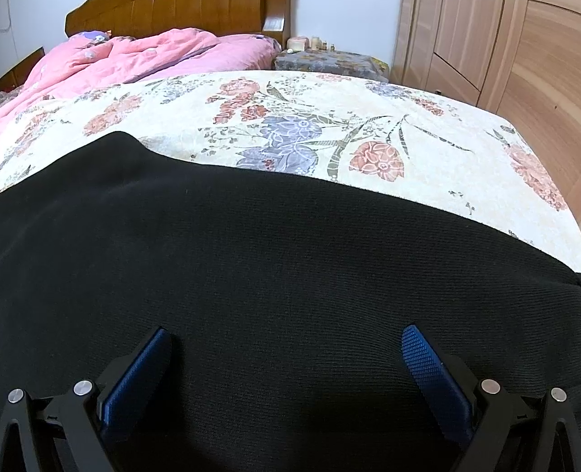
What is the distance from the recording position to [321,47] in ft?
4.431

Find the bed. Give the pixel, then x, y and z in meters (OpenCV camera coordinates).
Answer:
(376, 100), at (0.102, -0.162, 0.292)

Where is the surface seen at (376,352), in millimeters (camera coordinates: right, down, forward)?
(35, 47, 102)

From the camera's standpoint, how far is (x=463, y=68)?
0.474 meters

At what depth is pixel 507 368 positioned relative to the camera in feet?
0.288

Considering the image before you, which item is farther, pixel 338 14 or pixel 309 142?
pixel 338 14

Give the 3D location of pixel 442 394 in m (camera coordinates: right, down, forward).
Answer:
(0.049, 0.050, 0.069)

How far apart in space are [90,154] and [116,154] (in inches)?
1.18

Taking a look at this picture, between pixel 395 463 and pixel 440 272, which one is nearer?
pixel 395 463

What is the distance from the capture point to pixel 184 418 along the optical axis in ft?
0.283

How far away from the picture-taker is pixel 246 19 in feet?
3.842

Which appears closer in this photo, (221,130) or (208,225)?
(208,225)

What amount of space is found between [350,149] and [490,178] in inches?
5.42

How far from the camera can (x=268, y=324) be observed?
0.363ft

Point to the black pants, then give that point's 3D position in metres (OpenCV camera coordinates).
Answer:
(241, 267), at (-0.023, 0.015, 0.127)

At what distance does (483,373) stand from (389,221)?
3.45 inches

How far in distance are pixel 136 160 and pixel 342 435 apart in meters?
0.209

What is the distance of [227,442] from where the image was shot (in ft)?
0.266

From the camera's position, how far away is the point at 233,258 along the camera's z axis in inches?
5.13
